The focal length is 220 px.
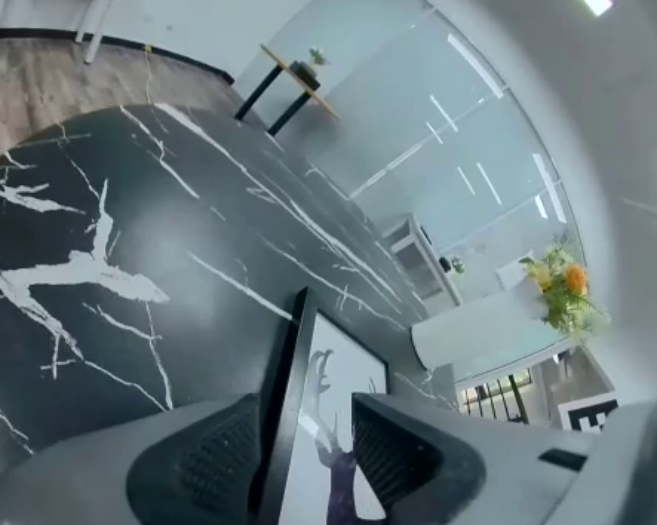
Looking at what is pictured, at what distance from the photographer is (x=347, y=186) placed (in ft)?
8.661

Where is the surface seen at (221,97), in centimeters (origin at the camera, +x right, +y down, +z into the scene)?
(-119.4, -197.9, 216.5)

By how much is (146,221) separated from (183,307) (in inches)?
2.70

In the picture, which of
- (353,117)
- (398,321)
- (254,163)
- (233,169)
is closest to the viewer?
(233,169)

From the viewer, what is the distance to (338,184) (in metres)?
2.668

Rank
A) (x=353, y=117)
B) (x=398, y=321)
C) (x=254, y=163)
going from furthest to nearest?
1. (x=353, y=117)
2. (x=398, y=321)
3. (x=254, y=163)

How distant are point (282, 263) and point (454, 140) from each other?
271.3cm

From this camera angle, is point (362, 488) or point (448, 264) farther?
point (448, 264)

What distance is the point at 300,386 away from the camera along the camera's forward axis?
145mm

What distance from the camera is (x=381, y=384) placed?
0.237 metres

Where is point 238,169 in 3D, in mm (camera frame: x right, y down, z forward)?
(-106, -113, 248)

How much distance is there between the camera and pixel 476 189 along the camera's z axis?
2.224m

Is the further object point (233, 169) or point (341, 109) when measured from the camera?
point (341, 109)

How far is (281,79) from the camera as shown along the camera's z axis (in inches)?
94.49

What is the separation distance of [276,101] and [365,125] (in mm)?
1184

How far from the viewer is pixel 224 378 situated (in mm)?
117

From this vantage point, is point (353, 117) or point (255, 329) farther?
point (353, 117)

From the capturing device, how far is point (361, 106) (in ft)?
7.517

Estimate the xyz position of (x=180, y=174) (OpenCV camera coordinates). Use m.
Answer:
(-0.132, -0.083, 0.173)

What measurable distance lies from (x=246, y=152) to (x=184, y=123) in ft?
0.304

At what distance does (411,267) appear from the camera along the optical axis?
2657 millimetres

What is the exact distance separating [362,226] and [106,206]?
1.573 ft

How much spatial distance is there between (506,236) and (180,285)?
119.83 inches
